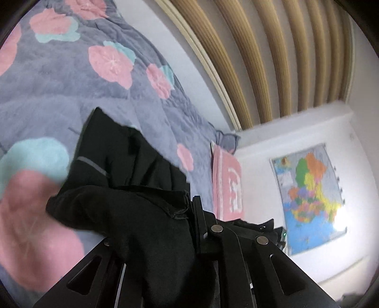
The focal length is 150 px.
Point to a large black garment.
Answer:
(132,213)

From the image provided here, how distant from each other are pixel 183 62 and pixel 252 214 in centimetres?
124.5

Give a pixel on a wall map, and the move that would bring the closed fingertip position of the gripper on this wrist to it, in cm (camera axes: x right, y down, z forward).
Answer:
(310, 196), offset (105.9, 26.6, 76.1)

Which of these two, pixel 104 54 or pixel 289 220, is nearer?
pixel 104 54

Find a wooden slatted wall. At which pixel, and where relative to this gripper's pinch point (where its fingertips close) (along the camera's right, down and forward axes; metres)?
(260, 59), offset (0.453, -0.661, 0.517)

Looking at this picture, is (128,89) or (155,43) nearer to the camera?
(128,89)

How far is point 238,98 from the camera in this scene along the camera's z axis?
0.942 metres

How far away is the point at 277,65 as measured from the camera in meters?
0.664

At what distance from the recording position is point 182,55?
680 mm

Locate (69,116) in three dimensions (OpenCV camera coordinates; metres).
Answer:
(-0.269, -0.105, 0.247)

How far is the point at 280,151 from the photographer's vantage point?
1176 millimetres

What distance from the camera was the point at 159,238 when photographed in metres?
0.068

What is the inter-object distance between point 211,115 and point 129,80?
2.570ft

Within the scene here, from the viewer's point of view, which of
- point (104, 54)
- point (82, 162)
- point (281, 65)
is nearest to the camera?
point (82, 162)

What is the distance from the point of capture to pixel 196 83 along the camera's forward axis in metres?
0.861

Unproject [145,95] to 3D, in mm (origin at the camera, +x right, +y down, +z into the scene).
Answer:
(-172, -279, 555)

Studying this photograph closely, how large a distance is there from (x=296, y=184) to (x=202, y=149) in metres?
0.895

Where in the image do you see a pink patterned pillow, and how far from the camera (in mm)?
[228, 187], 984 mm

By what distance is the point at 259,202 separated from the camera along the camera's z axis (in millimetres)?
1118

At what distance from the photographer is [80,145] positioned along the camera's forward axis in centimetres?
27.1

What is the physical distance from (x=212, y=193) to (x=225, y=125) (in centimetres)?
61.5
